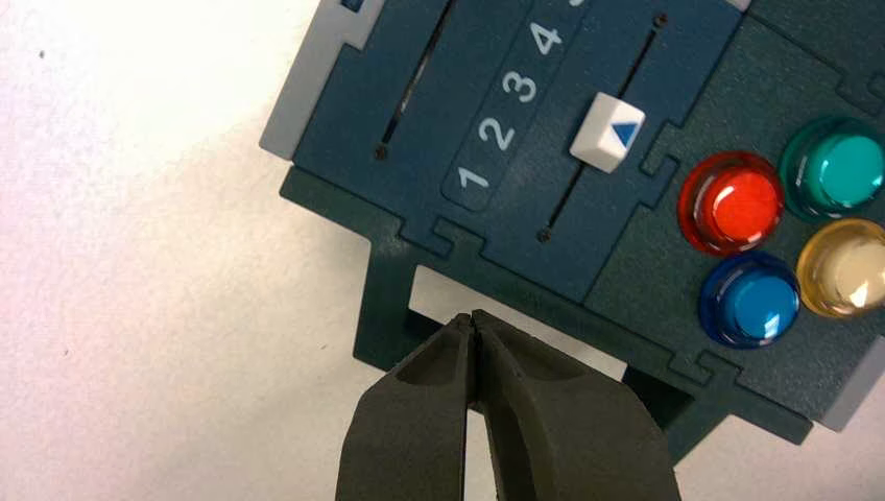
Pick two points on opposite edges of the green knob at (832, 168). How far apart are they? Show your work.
Real size ≈ 3.1 cm
Opposite edges: (832, 118), (832, 217)
Size in the image = 217 − 118 = 99 px
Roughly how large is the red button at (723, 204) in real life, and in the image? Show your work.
Real size ≈ 3.0 cm
Opposite edges: (679, 204), (783, 204)
Size in the image = 783 − 679 = 104 px
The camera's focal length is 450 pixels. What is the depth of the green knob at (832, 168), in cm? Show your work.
Depth = focal length × real size / size in the image = 450 × 3.1 / 99 = 14.1 cm
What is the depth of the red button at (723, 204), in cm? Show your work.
Depth = focal length × real size / size in the image = 450 × 3.0 / 104 = 13.0 cm
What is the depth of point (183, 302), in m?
0.223
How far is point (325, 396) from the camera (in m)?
0.237
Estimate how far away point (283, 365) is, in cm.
23.2
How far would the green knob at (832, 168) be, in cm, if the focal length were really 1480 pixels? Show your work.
Depth = focal length × real size / size in the image = 1480 × 3.1 / 99 = 46.3 cm
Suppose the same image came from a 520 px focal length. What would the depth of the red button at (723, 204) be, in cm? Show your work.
Depth = focal length × real size / size in the image = 520 × 3.0 / 104 = 15.0 cm
